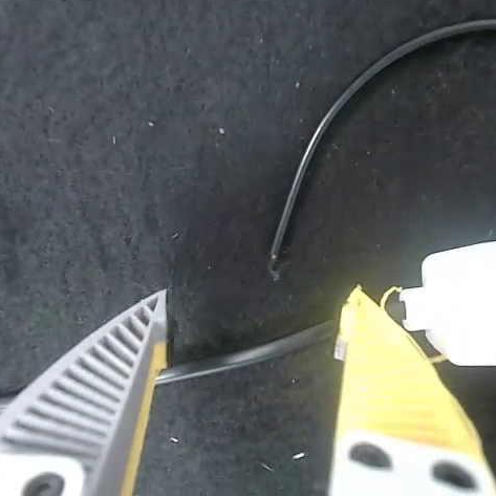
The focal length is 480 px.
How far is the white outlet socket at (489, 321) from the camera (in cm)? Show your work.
True size ≈ 3.2 cm
Edge pixels: (481, 244), (494, 365)
Size in the image = sqrt((494 - 481)^2 + (365 - 244)^2) = 122 px
Depth = focal length * true size / size in the image = 480 * 3.2 / 122 = 12.6 cm
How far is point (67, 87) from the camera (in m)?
0.13
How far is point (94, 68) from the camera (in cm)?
13.2
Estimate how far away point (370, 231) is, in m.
0.14
